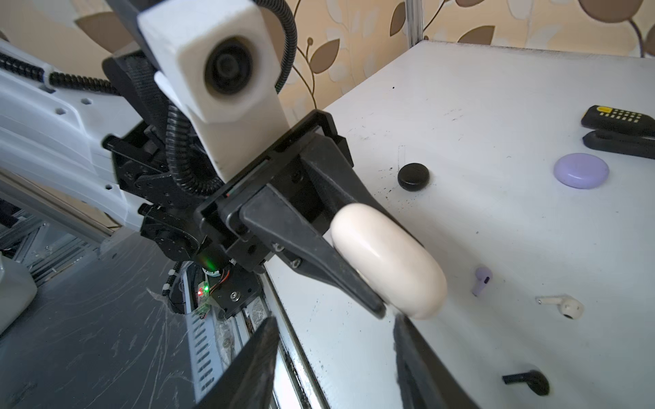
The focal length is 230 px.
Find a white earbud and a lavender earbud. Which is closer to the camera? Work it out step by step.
White earbud: pixel (571, 308), depth ≈ 22.3 cm
Lavender earbud: pixel (483, 273), depth ≈ 25.9 cm
Depths: 22.3 < 25.9
Closer: white earbud
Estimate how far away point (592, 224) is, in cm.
26.5
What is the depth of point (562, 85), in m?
0.417
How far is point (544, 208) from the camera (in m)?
0.292
